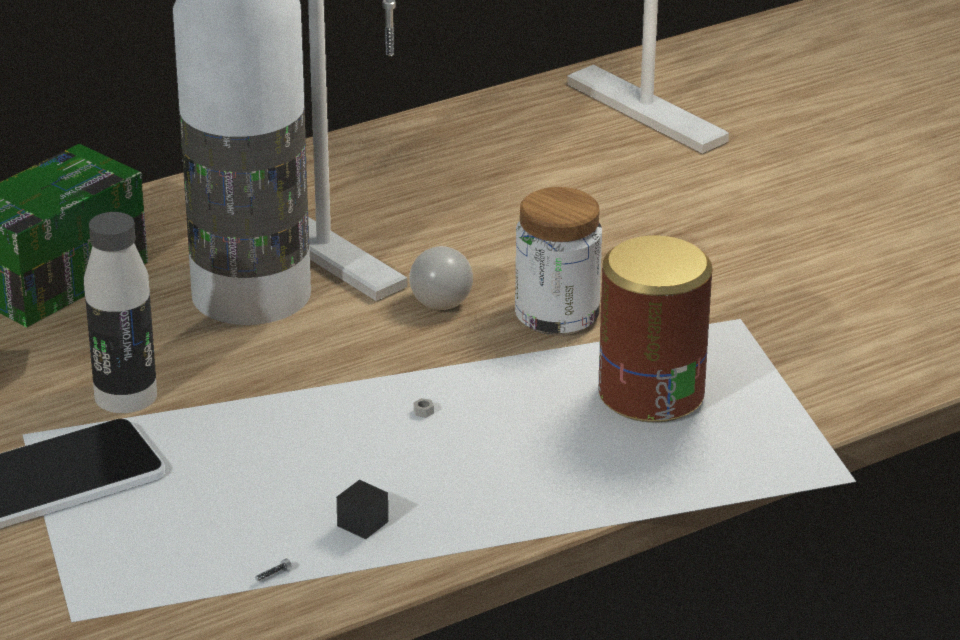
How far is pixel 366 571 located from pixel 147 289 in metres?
0.262

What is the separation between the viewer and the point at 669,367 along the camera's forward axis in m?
1.758

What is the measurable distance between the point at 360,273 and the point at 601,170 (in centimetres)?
25.8

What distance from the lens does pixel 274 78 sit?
5.881 ft

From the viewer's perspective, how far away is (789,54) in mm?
2259

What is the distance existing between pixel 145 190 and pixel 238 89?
0.954 ft

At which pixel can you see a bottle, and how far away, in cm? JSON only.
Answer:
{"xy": [119, 317], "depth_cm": 175.2}

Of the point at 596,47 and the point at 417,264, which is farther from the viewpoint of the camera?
the point at 596,47

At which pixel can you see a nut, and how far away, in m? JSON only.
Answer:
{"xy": [423, 407], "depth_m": 1.789}

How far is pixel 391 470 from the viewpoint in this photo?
1.738 meters

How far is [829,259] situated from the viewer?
197.0 cm

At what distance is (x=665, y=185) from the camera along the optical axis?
206.5 cm

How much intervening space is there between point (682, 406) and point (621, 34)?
2063 mm

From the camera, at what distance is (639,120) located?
2.151 meters

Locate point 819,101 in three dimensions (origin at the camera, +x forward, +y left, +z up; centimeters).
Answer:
(218.6, -28.5, 18.3)

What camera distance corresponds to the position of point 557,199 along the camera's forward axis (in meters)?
1.856

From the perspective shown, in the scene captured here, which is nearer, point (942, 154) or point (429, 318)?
point (429, 318)

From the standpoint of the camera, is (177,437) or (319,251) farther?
(319,251)

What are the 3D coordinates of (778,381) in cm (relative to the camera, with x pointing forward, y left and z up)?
(183.0, -21.0, -4.3)
